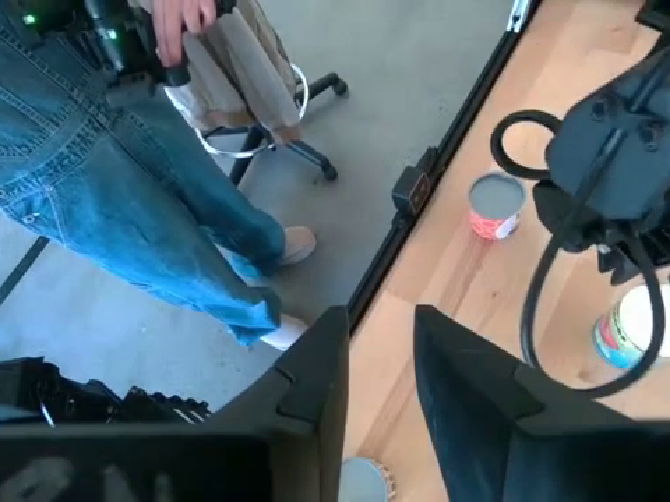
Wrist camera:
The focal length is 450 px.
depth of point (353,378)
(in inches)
Approx. 21.2 in

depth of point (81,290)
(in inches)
Approx. 67.8 in

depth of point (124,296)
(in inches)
Approx. 65.3 in

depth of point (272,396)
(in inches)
Approx. 2.4 in

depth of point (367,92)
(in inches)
Approx. 69.2 in

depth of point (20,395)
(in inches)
Approx. 19.0 in

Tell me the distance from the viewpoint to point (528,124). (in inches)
Approx. 23.8 in

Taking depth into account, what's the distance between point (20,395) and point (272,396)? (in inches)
Approx. 21.7 in

